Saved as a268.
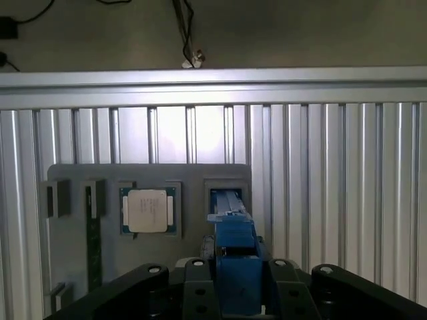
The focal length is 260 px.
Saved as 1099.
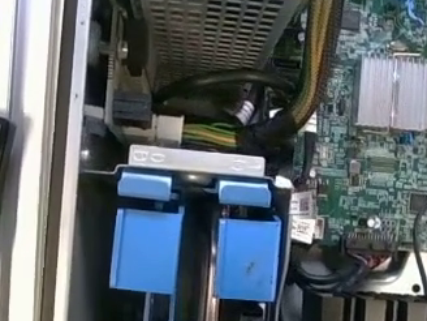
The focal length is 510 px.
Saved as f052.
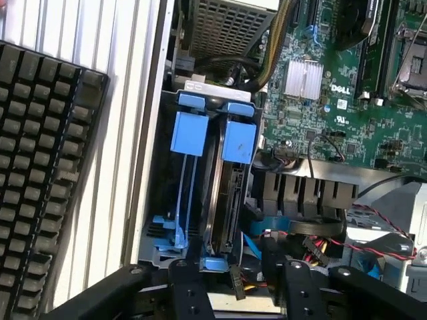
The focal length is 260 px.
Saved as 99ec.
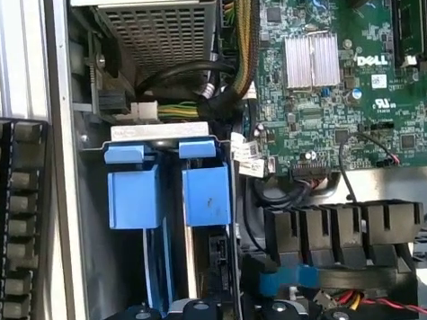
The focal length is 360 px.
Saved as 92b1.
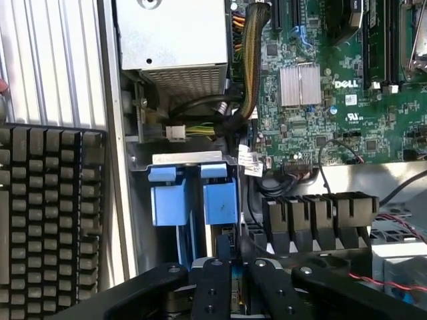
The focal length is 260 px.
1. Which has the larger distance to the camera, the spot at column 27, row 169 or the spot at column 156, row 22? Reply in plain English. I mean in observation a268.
The spot at column 156, row 22 is farther.
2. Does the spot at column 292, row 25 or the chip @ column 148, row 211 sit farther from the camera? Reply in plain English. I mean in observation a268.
I think the spot at column 292, row 25.
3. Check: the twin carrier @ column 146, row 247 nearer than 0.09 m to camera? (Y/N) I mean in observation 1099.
N
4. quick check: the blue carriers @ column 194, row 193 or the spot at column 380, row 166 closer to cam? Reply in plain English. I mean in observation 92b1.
The blue carriers @ column 194, row 193 is closer.
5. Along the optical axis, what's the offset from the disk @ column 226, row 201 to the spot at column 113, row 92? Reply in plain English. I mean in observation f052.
It's 0.131 m deeper.
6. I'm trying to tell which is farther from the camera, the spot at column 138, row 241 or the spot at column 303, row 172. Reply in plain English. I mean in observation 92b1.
The spot at column 303, row 172, I'd say.
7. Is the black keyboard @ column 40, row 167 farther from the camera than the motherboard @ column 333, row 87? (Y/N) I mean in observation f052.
N
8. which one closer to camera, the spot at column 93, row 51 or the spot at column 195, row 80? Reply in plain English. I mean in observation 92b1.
The spot at column 195, row 80 is nearer.
